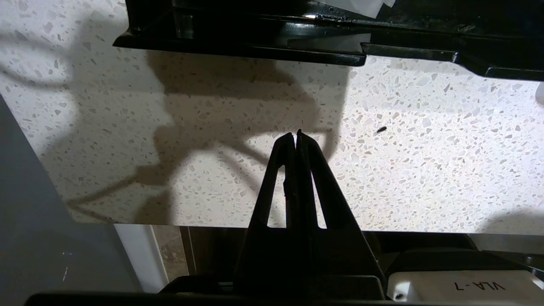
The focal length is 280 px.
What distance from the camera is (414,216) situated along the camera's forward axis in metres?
0.24

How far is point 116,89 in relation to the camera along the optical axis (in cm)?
16.2

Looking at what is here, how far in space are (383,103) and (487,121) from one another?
7.4 centimetres

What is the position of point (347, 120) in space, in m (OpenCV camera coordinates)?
(0.048, -0.023, 0.179)

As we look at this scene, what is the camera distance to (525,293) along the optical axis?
34.4 cm

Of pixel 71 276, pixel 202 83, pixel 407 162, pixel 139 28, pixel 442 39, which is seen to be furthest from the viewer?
pixel 71 276

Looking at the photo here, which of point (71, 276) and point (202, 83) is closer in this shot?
point (202, 83)

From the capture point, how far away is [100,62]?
0.501 feet

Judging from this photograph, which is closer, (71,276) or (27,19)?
(27,19)

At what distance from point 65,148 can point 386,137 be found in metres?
0.22

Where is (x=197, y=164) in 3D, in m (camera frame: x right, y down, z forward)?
(-0.054, 0.007, 0.198)

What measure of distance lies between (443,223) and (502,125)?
3.97 inches

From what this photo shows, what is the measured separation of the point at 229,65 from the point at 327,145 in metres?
0.08

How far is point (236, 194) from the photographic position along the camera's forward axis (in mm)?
217

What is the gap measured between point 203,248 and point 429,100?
2.792ft

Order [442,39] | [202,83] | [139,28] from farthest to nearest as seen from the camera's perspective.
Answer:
[202,83]
[442,39]
[139,28]

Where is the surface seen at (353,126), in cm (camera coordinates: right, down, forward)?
(5.3, -1.9, 18.2)

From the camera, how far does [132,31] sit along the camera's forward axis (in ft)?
0.31

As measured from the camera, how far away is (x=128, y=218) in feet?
0.76

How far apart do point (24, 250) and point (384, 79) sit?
1.51 m

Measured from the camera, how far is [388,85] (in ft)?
0.54

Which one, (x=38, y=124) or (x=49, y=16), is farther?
(x=38, y=124)

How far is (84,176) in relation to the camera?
0.20 metres
